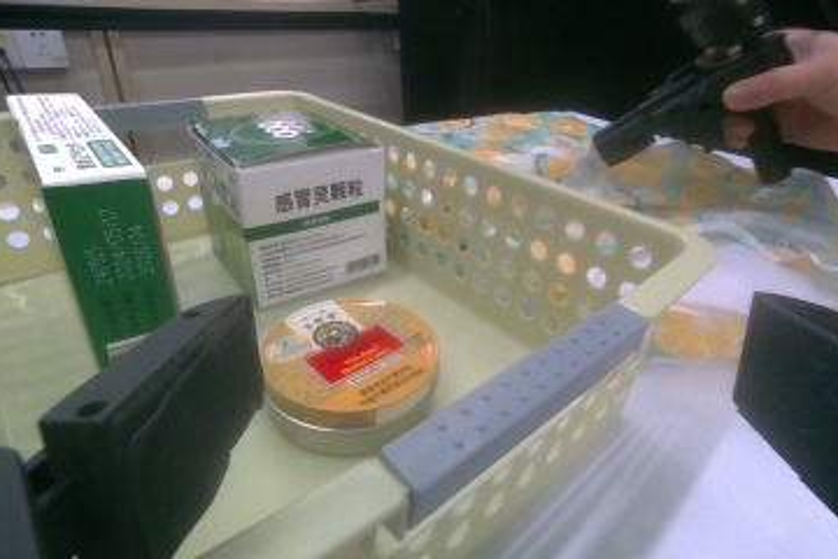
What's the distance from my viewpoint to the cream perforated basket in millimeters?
233 millimetres
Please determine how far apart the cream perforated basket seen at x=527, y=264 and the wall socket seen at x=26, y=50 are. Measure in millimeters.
1419 millimetres
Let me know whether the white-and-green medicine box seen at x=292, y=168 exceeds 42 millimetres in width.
yes
